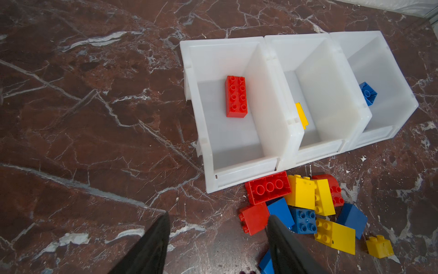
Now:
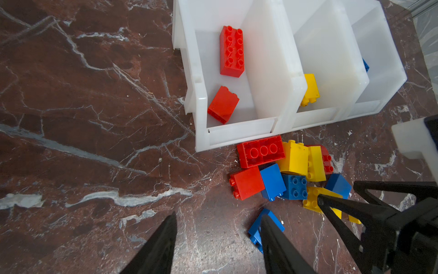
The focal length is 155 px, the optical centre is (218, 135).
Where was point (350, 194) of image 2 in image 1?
[367, 224]
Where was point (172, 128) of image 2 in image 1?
[187, 170]
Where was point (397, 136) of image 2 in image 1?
[423, 157]
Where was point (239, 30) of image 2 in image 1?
[242, 78]
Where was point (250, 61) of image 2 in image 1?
[253, 103]
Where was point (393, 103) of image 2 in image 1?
[414, 121]
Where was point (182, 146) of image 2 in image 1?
[196, 185]
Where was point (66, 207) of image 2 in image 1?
[105, 243]
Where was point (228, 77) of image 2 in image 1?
[234, 118]
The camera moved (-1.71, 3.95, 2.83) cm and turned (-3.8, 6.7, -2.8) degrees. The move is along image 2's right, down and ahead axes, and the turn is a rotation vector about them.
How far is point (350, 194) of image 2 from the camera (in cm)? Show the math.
In image 1: (367, 224)
Lens distortion: small, but non-square pixels can throw off triangulation
Depth by eye ≈ 27.9 cm
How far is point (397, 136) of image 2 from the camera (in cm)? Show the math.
In image 1: (423, 157)
Lens distortion: small
Without the rotation = (423, 157) rotated by (3.8, -6.7, 2.8) degrees = (377, 153)
Shift in x = 377 - 397 = -20 px
Pixels from centre = 377 - 218 = 159 px
Depth = (focal length × move right - pixels from centre × move ahead) / shift = (155 × (-1.71) - 159 × 2.83) / (-20) = (-265.05 - 449.97) / (-20) = -715.02 / (-20) = 35.8 cm
